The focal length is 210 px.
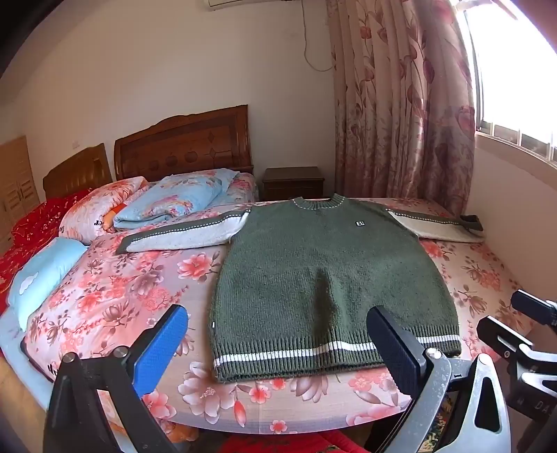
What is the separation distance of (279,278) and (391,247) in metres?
0.234

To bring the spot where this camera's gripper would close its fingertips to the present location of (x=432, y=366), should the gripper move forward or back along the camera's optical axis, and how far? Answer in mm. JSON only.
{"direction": "back", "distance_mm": 78}

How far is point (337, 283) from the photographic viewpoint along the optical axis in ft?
1.020

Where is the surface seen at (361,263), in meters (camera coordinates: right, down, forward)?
(0.145, 0.036, 0.348)

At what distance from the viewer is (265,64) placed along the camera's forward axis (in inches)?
53.28

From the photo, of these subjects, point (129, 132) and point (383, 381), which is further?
point (129, 132)

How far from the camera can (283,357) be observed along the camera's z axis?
8.55 inches

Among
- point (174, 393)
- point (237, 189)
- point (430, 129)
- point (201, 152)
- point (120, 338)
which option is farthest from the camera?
point (201, 152)

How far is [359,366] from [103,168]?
2734 millimetres

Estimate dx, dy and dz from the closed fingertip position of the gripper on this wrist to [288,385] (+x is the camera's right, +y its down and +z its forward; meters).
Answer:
(0.013, 0.118, 0.060)

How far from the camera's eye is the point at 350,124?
48.49 inches

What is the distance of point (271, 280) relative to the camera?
327 millimetres

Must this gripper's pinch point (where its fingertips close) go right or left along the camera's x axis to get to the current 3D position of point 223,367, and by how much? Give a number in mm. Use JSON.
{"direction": "left", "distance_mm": 60}

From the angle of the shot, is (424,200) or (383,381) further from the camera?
(424,200)

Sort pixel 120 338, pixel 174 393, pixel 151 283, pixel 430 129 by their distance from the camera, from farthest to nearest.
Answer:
pixel 430 129
pixel 151 283
pixel 120 338
pixel 174 393

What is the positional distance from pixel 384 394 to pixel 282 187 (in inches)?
60.99

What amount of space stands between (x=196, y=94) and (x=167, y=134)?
1.494ft

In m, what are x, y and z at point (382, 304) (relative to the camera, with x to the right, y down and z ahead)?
(0.152, 0.089, 0.273)

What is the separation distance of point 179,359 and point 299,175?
164.1 cm

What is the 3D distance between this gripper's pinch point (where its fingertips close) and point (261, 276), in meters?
0.207

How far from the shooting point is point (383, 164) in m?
0.881

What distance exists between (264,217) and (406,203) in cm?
46.6

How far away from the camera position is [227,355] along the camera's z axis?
0.725 ft

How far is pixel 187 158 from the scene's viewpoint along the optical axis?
1689mm

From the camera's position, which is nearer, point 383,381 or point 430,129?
point 383,381

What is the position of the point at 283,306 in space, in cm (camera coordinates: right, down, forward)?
(0.9, 8.7, 28.4)

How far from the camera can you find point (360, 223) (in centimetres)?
47.1
